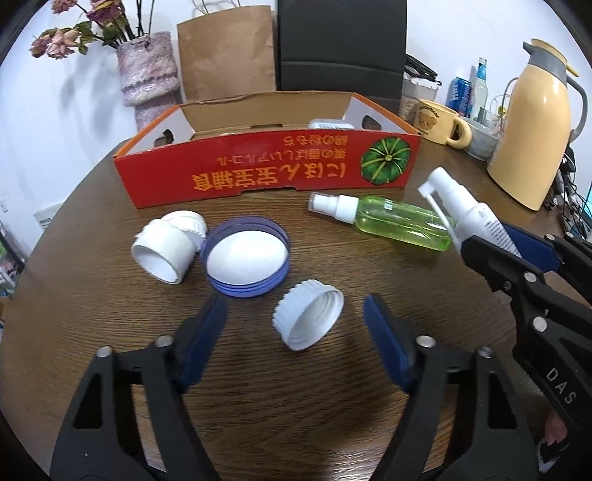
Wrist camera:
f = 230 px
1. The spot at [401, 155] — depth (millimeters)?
211 mm
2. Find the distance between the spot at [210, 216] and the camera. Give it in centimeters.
20.9 cm
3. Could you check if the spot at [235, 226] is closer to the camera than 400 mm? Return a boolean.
true
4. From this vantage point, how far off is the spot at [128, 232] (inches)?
7.7 in
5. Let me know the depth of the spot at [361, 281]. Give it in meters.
0.158 m
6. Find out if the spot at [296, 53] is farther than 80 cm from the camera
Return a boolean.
false
